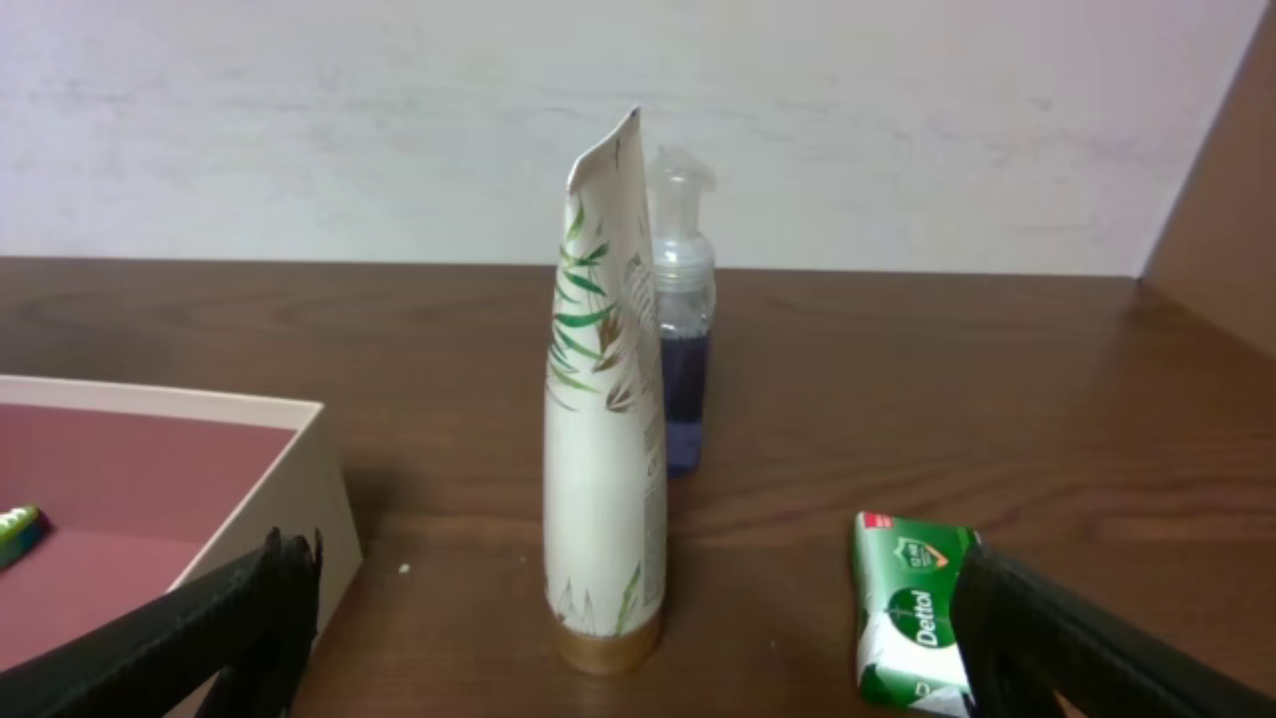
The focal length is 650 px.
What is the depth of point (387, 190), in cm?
56.6
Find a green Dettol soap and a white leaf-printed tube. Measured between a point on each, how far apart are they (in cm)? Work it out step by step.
Green Dettol soap: at (906, 551), depth ~ 29.1 cm
White leaf-printed tube: at (605, 411), depth ~ 20.1 cm
Offset in the image plane ~ 15.0 cm
Depth offset = 29.1 - 20.1 = 9.0 cm
Straight-line distance = sqrt(offset in the image plane**2 + depth offset**2) = sqrt(15.0**2 + 9.0**2) = 17.5 cm
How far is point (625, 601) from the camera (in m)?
0.241
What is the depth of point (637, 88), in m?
0.532
